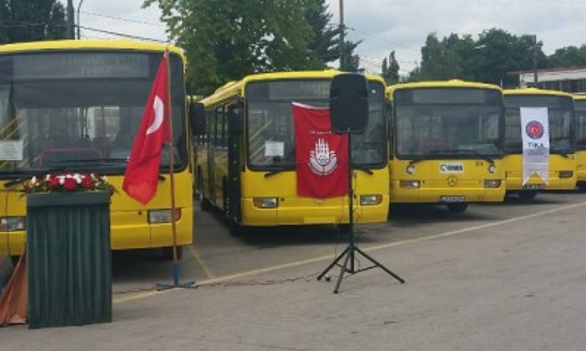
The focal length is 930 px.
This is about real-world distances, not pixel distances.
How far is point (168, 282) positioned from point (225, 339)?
12.7 feet

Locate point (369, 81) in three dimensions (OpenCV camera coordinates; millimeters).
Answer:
(1342, -1654, 16401)

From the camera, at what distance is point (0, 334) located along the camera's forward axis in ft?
28.0

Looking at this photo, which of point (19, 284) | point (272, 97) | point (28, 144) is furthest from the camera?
point (272, 97)

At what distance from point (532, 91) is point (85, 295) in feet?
62.9

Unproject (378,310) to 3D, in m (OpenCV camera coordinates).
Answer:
(0.84, 1.33, 9.20)

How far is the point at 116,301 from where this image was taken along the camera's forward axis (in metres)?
10.4

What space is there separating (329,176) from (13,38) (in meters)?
27.3

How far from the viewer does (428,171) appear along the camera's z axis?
19.3 meters

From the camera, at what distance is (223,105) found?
18038 mm

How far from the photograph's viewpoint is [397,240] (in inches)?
646

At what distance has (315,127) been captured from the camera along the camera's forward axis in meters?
15.3

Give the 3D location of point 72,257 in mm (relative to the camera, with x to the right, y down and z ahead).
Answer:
(-2077, 775, 8774)

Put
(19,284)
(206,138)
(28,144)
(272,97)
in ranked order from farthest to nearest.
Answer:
(206,138) > (272,97) > (28,144) > (19,284)

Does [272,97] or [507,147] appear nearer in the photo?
[272,97]

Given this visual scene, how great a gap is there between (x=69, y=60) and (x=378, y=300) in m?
4.85

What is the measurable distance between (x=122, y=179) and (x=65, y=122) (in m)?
1.01

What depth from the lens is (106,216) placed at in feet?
29.2

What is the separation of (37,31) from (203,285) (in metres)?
30.7

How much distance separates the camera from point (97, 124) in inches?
451

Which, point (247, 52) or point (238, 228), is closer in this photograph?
point (238, 228)

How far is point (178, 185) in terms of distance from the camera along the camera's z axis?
38.5ft

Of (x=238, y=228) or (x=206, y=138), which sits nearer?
(x=238, y=228)
